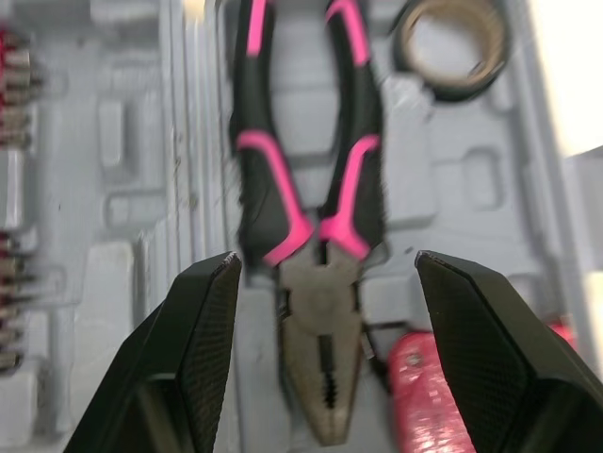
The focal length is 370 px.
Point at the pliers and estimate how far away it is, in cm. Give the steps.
Pixel: (318, 268)
Edges: (241, 223), (383, 220)
Span in pixels = √((383 - 241)² + (223 - 220)²) = 142 px
Real span ≈ 4.8 cm
Distance from the camera = focal length × real span / span in pixels = 370 × 4.8 / 142 = 12.5 cm
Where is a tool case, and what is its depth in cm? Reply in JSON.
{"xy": [122, 193], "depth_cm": 13.5}
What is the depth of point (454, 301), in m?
0.08
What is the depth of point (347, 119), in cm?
13.3
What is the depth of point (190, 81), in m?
0.13
